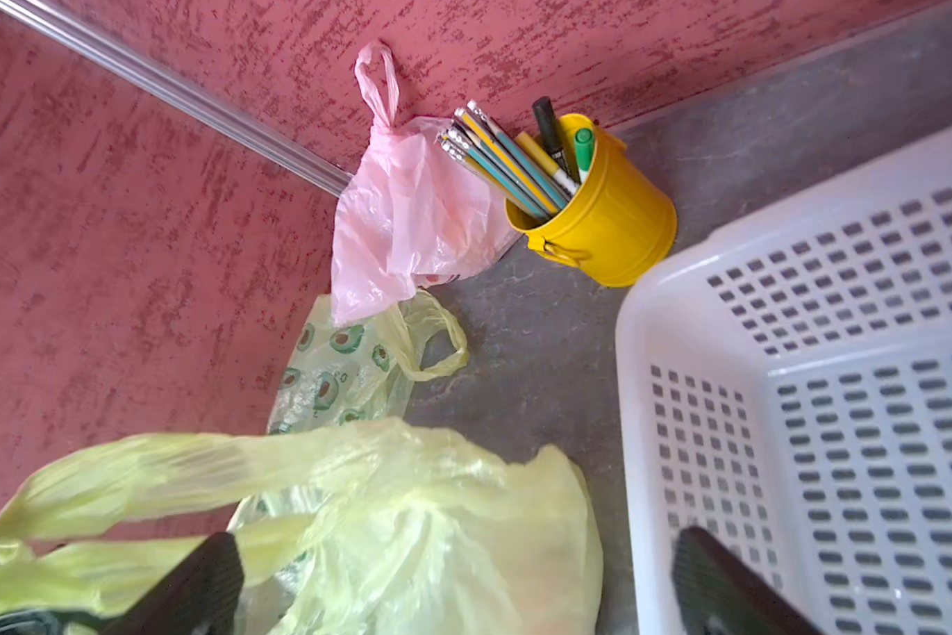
Query: Range to the knotted pink bag near column 411, row 225, in metres? Answer in JSON.
Result: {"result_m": 0.490}
Query: By how much, and which way, is the knotted pink bag near column 411, row 225 off to the side of the gripper, in metres? Answer in JSON. Use signs: + is right.
Result: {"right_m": -0.043}
